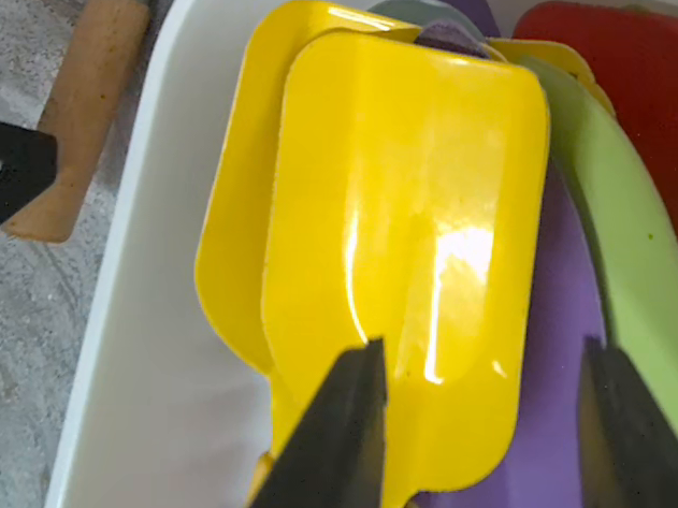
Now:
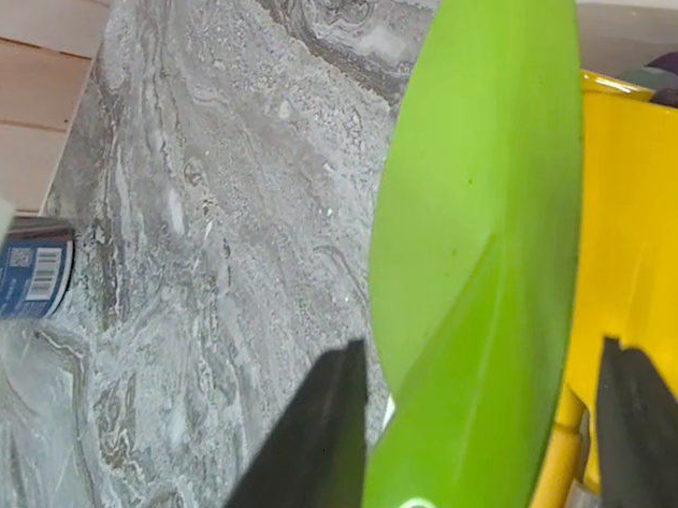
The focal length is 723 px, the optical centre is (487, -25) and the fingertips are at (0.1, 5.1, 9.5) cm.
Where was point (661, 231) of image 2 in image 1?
[420, 220]
